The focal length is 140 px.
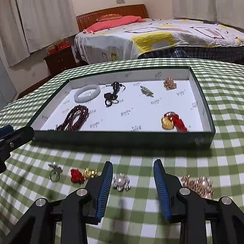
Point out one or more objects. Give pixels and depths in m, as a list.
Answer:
- pearl brooch (121,181): 0.159 m

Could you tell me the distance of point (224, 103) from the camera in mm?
221

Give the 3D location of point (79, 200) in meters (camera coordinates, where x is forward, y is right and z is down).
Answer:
(0.070, -0.025, 0.044)

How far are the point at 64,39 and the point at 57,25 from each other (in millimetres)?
326

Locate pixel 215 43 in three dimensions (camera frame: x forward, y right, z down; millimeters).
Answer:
(671, 592, -530)

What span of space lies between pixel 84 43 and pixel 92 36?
37.1 cm

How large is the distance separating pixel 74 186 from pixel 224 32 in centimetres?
141.4

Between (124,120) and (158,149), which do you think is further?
(124,120)

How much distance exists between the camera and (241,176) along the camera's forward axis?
0.393 feet

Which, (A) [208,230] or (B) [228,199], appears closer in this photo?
(B) [228,199]

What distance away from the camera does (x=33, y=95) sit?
19.37 inches

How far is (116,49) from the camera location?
69.3 centimetres

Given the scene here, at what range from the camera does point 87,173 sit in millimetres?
176

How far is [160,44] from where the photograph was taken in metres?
0.578

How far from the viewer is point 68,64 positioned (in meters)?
2.050

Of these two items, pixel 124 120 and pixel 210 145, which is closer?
pixel 210 145

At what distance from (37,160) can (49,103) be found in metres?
0.154

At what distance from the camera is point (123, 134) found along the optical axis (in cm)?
17.7
